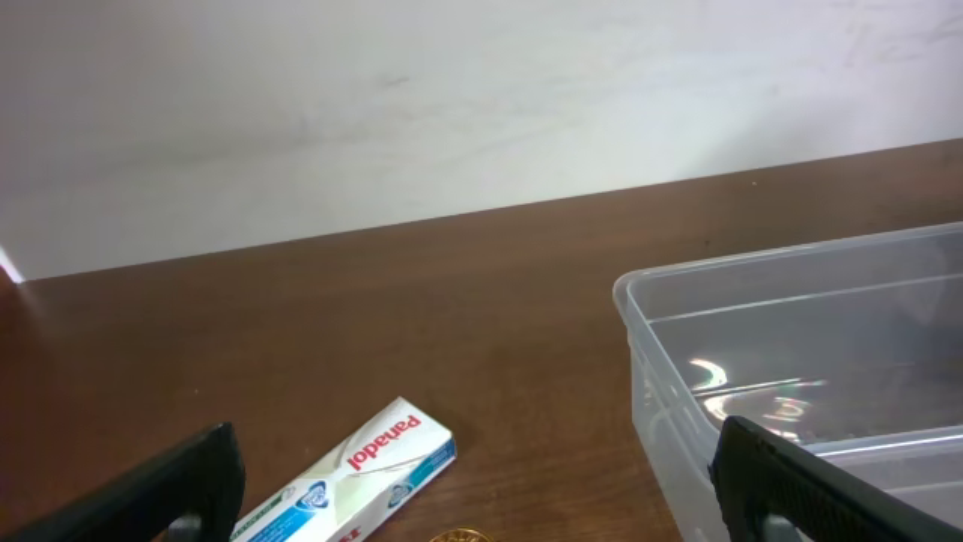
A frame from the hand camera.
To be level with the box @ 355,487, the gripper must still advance 10.9 centimetres.
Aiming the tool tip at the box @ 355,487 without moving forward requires 6.7 centimetres left and 14.1 centimetres down.
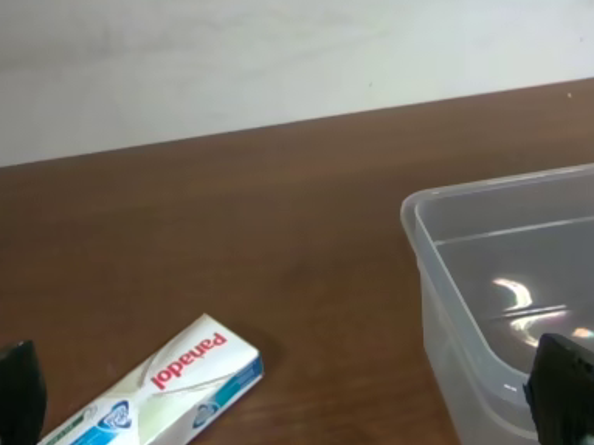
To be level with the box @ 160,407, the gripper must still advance 10.9 centimetres.
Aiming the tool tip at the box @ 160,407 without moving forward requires 6.7 centimetres left and 14.1 centimetres down.
